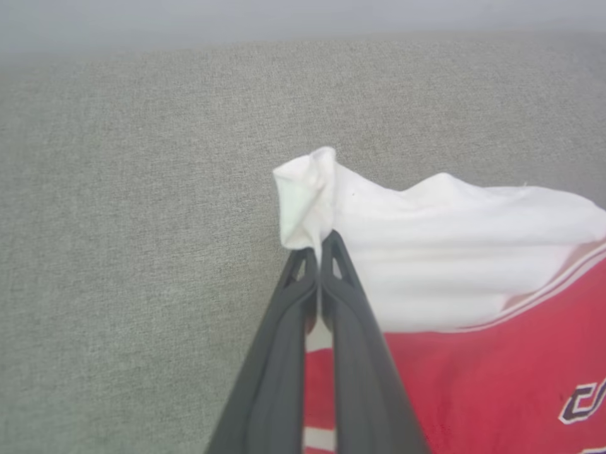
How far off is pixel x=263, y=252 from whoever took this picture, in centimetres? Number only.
19.7

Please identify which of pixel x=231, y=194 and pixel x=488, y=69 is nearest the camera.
pixel x=231, y=194

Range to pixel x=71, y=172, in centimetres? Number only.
21.7

